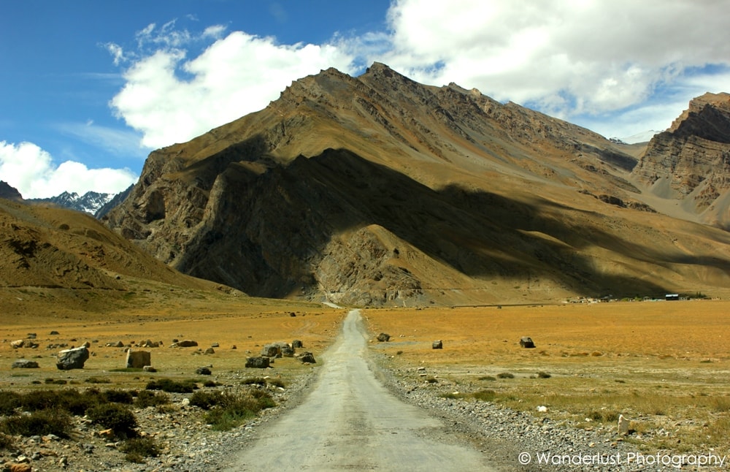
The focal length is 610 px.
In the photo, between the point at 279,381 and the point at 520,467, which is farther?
the point at 279,381

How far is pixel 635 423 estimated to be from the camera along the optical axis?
600 inches

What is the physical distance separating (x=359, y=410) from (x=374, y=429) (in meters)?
3.27

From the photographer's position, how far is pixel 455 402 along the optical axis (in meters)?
20.1

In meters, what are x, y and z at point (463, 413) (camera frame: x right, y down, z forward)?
(2.96, 5.31, 18.11)

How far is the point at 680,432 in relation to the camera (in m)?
14.2

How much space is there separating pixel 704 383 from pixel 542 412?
10322 mm

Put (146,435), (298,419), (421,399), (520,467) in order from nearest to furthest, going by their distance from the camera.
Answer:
1. (520,467)
2. (146,435)
3. (298,419)
4. (421,399)

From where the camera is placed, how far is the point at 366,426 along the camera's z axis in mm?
16234

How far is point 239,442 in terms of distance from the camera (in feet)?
48.5

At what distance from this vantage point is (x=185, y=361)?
3603 centimetres

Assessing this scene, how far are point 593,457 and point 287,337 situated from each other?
46586 mm

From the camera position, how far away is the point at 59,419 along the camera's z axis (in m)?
14.2

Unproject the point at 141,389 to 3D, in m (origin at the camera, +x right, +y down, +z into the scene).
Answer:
(-8.29, 5.68, 22.52)

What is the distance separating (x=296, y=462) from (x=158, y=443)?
4.00m

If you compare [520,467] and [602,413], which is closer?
[520,467]

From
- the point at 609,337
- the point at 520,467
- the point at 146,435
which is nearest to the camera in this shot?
the point at 520,467

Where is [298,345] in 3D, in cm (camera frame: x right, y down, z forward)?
(-516, 853, 4738)

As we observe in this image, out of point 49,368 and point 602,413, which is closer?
point 602,413

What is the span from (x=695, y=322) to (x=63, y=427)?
71.6 meters

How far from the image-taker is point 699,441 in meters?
13.2

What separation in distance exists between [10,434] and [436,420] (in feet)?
34.7

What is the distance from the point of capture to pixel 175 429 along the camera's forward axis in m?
16.0
